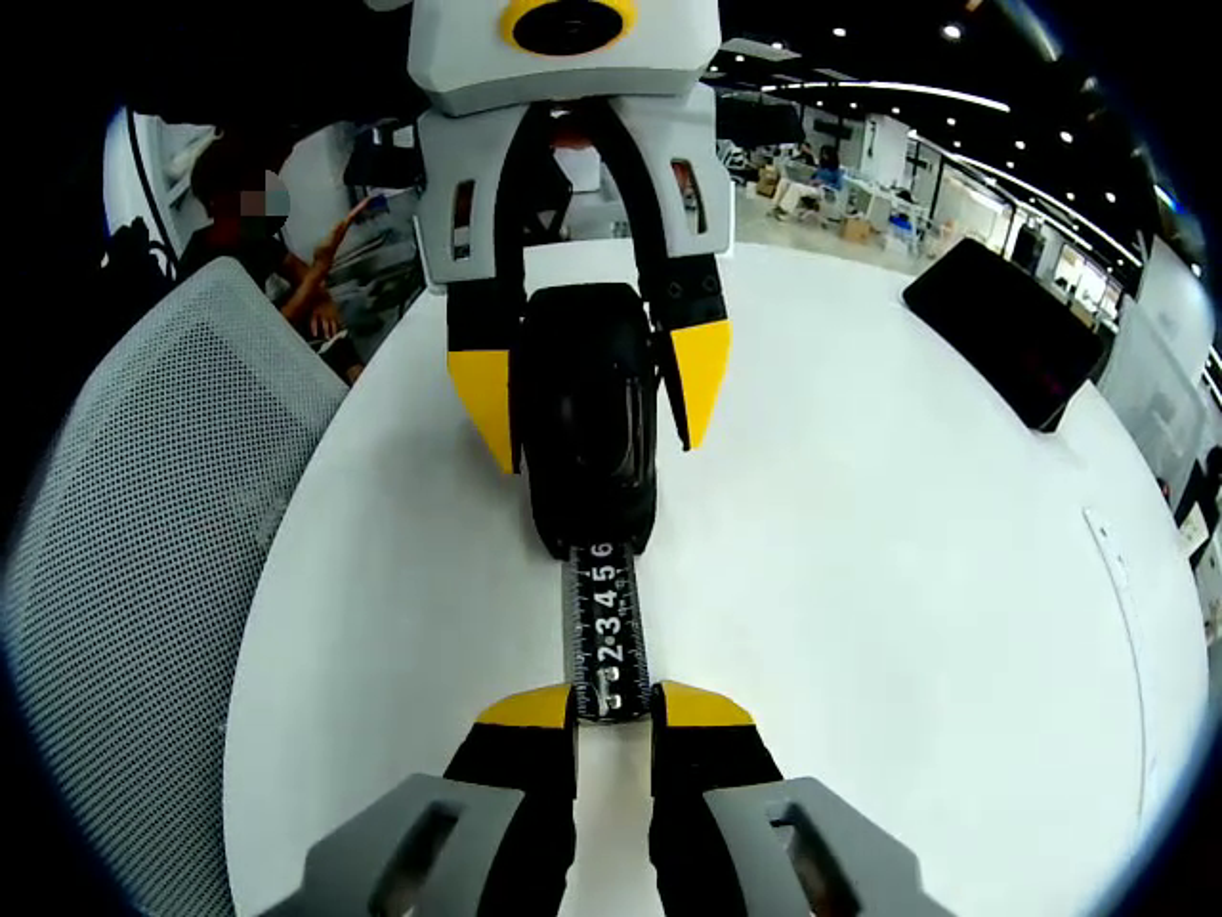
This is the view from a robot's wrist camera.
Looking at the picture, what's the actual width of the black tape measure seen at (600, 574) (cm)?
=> About 2.4cm
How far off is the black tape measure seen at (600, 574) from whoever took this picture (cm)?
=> About 14.2cm
